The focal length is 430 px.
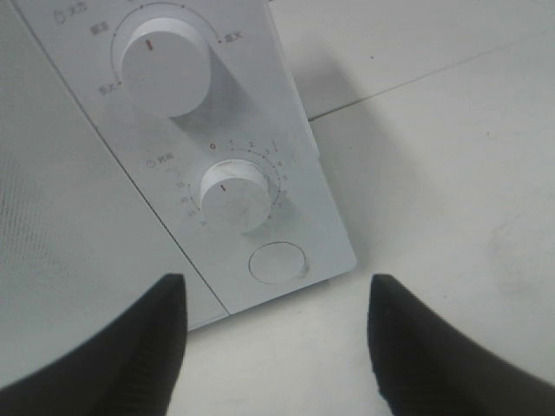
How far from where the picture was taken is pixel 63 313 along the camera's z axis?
27.1 centimetres

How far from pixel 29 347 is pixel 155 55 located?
221 millimetres

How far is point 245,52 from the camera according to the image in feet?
0.636

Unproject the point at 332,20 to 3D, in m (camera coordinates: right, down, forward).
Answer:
(0.095, -0.296, 0.752)

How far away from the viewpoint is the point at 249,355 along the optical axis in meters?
0.279

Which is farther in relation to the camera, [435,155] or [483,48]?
[483,48]

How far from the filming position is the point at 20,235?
235 millimetres

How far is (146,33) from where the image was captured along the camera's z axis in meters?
0.170

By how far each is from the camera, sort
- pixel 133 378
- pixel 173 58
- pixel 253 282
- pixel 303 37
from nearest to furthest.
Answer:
pixel 133 378, pixel 173 58, pixel 253 282, pixel 303 37

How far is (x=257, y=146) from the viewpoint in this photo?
22.1 centimetres

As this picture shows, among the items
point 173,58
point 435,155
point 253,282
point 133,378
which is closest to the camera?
point 133,378

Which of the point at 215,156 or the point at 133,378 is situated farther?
the point at 215,156

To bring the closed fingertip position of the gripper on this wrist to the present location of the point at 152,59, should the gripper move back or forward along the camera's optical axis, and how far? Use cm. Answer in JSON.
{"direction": "forward", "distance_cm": 5.4}

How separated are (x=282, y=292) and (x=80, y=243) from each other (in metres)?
0.126

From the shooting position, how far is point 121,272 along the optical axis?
0.847 feet

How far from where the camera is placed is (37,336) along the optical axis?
280 millimetres

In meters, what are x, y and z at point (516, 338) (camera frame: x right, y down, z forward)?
(0.125, 0.077, 0.228)

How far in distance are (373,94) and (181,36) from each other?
360mm

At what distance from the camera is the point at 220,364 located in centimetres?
28.2

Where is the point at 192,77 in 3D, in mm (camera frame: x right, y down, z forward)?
(-35, -47, 181)

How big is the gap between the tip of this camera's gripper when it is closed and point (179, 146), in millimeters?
120

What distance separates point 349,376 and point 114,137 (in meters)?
0.180

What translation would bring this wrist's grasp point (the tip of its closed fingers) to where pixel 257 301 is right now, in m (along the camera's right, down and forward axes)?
(-0.014, 0.041, 0.165)

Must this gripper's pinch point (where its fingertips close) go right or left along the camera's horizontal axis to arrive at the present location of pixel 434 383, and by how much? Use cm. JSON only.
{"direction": "right", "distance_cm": 2.8}

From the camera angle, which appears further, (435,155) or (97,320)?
(435,155)

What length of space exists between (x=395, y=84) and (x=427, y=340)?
0.450 meters

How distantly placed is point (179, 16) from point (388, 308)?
0.145 meters
